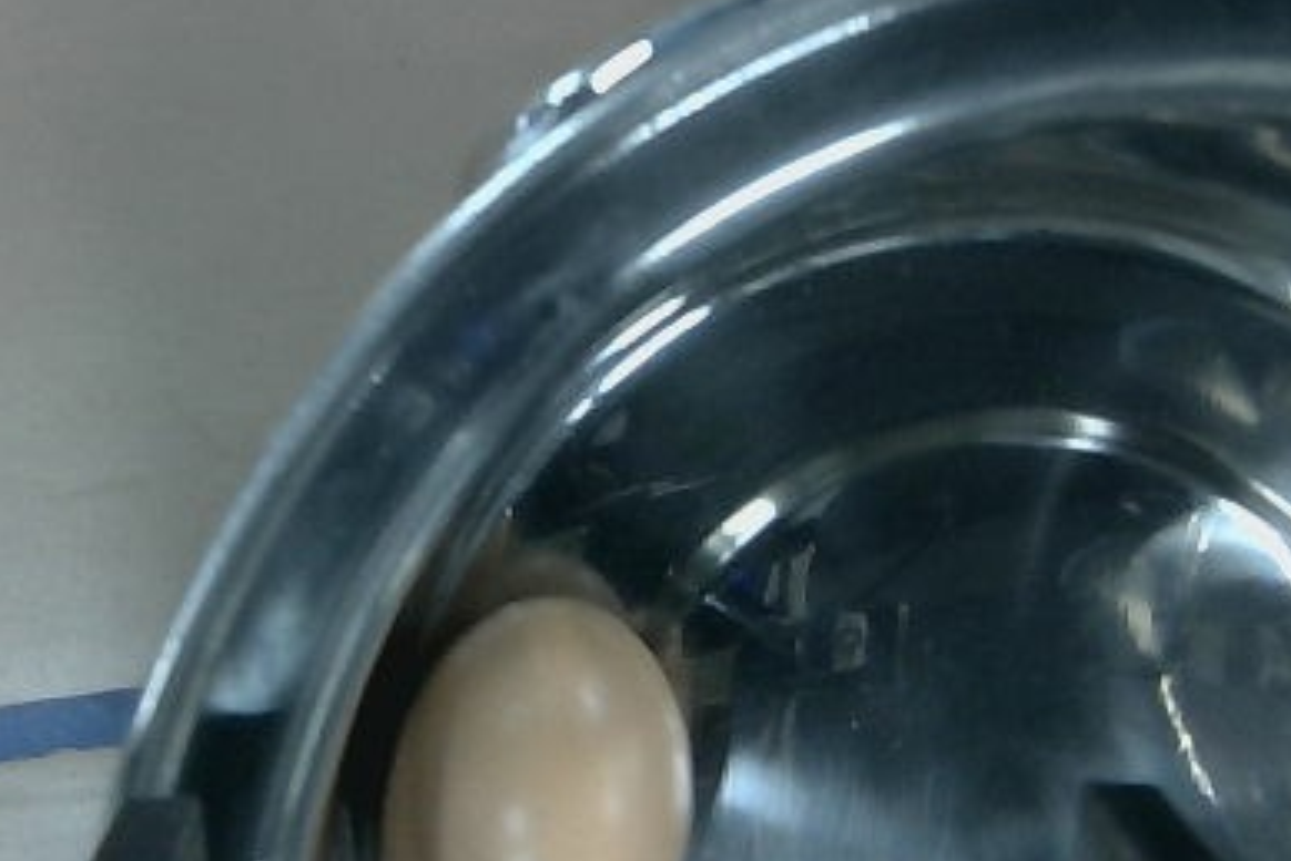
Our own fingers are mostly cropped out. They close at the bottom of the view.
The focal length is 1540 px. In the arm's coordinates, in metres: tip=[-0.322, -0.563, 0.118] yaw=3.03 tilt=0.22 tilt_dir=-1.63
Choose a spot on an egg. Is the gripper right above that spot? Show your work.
Egg: at (544, 782)
Going straight down, the gripper lands at: (612, 751)
Offset right in the image ~ -0.009 m
Offset up in the image ~ -0.003 m
Image right, in the arm's axes = (cos(yaw), sin(yaw)) = (cos(3.03), sin(3.03)) = (-0.994, 0.111)
Image up, in the arm's axes = (-sin(yaw), cos(yaw)) = (-0.111, -0.994)
Move = offset right * image right + offset up * image up = -0.009 * (-0.994, 0.111) + (-0.003) * (-0.111, -0.994) = (0.009, 0.002) m
New position = tip + move = (-0.322, -0.563) + (0.009, 0.002) = (-0.313, -0.561) m
Length of the move = sqrt(0.009**2 + 0.002**2) = 0.009 m
Lined up (within 0.02 m)? 0.009 < 0.02, so yes
